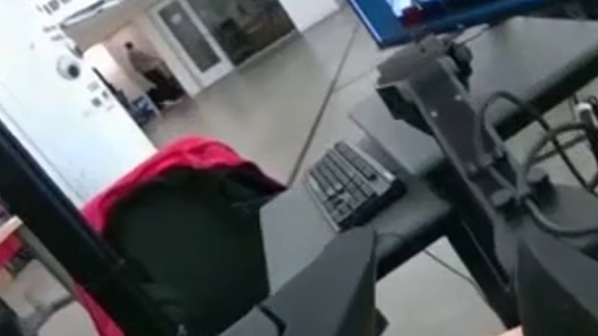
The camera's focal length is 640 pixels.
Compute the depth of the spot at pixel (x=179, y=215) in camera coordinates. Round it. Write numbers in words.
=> One hundred eighty-three centimetres.
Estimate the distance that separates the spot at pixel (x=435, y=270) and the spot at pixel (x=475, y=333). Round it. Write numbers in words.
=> Fifty-one centimetres.
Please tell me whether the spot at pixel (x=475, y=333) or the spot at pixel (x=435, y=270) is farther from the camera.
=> The spot at pixel (x=435, y=270).
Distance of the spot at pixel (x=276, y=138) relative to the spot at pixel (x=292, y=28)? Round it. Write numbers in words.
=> One hundred twenty-five centimetres.
